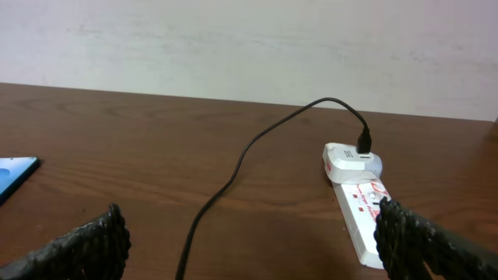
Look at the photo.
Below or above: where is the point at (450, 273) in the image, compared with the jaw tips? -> In the image, the point at (450, 273) is below the jaw tips.
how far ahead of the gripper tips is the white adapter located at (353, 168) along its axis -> 20.8 centimeters in the pointing direction.
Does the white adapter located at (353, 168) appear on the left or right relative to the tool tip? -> Going by the photo, right.
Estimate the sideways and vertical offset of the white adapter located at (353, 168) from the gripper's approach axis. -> Move 13.6 centimeters right and 9.8 centimeters down.
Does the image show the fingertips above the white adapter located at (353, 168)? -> No.
